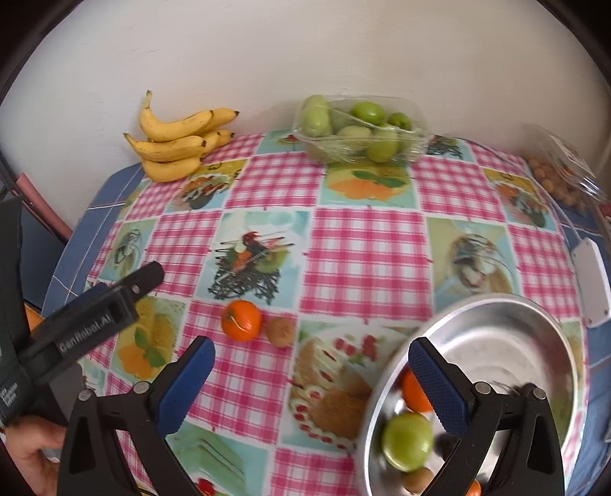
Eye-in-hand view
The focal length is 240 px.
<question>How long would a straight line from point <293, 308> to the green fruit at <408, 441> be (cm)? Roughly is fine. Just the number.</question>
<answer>15</answer>
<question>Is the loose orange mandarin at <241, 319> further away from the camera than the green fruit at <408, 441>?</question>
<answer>yes</answer>
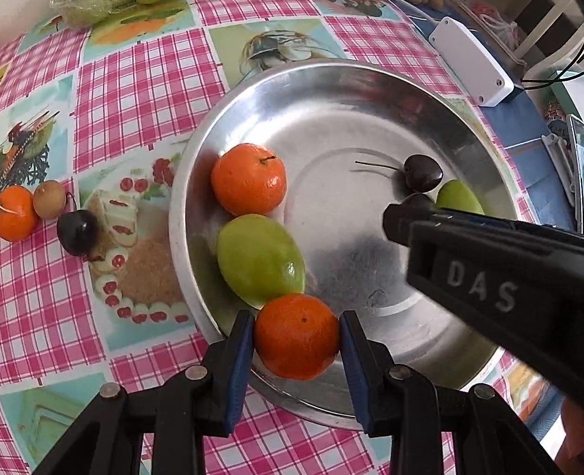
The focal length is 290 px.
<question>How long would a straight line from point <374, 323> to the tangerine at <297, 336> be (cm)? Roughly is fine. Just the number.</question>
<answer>8</answer>
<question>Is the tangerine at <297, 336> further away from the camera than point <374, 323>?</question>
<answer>no</answer>
